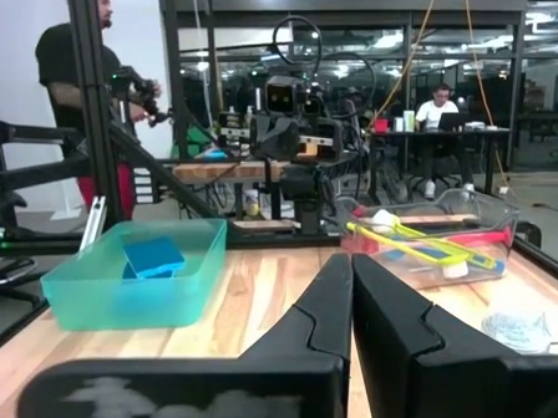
larger camera distance the surface at (170, 315) or the surface at (482, 151) = surface at (482, 151)
line length the surface at (170, 315) to the surface at (498, 283) (metres) = 0.46
more remote of the surface at (257, 20) and the surface at (182, 397) = surface at (257, 20)
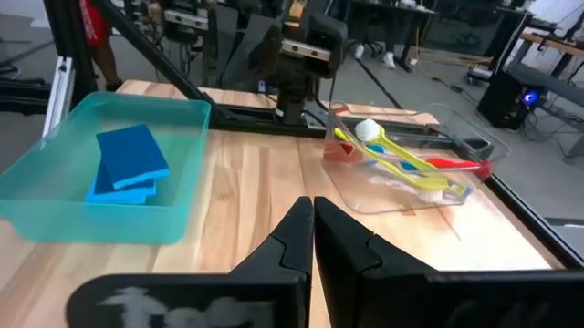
larger camera distance the surface at (36, 88) or the surface at (91, 226) = surface at (36, 88)
line length the surface at (140, 200) to the surface at (448, 87) (metres) = 4.08
more remote of the surface at (140, 200) and the surface at (448, 87) = surface at (448, 87)
